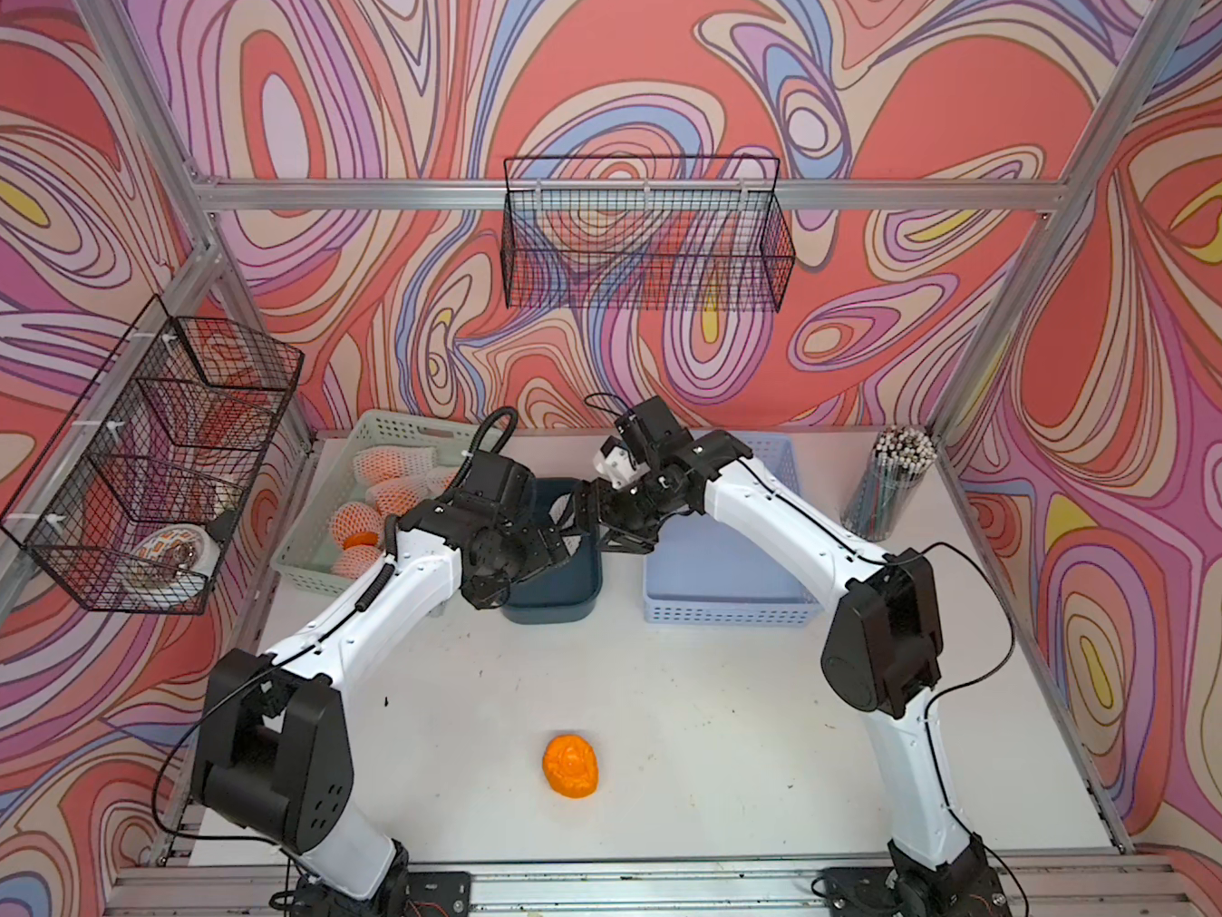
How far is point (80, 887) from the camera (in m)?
0.712
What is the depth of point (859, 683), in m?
0.569
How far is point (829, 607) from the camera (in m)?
0.580
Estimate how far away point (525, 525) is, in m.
0.798
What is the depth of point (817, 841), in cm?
79.2
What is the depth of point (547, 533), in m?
0.807
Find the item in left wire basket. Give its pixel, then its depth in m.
(176, 559), 0.715 m
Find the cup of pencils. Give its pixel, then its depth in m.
(898, 459), 0.942 m
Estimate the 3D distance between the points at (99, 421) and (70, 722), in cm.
32.5
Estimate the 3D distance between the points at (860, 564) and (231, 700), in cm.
49.2
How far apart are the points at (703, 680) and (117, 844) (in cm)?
73.7
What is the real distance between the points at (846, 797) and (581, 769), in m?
0.332
